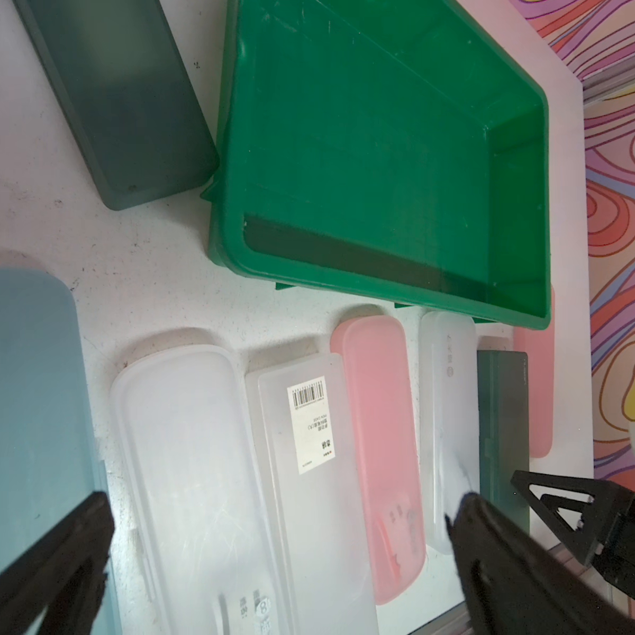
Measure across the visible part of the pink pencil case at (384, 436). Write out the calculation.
True span ≈ 21.4 cm
Edges: (363, 317), (410, 583)
Span in pixels = √((410 − 363)² + (583 − 317)²) = 270 px
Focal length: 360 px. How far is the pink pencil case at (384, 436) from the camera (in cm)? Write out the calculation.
Distance from the camera = focal length × true span / span in pixels = 360 × 21.4 / 270 = 28.5 cm
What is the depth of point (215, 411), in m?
0.22
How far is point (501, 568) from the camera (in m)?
0.07
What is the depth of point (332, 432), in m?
0.25
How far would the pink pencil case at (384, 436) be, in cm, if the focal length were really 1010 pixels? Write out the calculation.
Distance from the camera = focal length × true span / span in pixels = 1010 × 21.4 / 270 = 80.1 cm
